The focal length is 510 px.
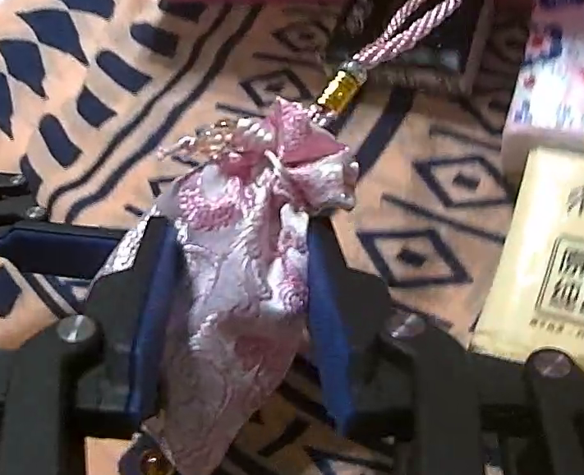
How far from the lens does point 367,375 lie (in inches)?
3.16

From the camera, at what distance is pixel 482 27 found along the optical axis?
0.170 m

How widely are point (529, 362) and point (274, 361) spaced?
61mm

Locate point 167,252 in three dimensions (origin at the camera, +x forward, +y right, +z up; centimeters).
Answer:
(10.9, -2.7, -0.4)

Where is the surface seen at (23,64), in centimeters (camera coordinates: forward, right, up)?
(34.7, -21.6, 13.1)

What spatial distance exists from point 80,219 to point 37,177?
0.057 metres

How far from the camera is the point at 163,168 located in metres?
0.230

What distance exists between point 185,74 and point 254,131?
0.485ft

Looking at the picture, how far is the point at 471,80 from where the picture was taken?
172 mm

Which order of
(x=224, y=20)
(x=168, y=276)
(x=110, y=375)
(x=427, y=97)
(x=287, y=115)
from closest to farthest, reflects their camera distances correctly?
(x=110, y=375) < (x=168, y=276) < (x=287, y=115) < (x=427, y=97) < (x=224, y=20)

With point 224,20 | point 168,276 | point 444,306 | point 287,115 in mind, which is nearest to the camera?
point 168,276

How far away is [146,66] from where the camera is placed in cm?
27.1

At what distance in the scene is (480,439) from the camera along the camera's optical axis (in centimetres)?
6.4

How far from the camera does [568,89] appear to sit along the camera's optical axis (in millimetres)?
133

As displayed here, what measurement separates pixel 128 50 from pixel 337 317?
25.6 centimetres

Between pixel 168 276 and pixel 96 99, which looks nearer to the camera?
pixel 168 276

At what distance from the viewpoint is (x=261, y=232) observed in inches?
4.54

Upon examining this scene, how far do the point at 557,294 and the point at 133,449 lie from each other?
146mm

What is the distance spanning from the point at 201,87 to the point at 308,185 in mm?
147

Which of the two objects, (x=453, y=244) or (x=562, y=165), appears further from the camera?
(x=453, y=244)

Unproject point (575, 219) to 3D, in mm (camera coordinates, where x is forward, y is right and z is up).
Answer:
(123, 77, 0)

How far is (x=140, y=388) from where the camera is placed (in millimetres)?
77

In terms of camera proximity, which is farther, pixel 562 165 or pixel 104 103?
pixel 104 103
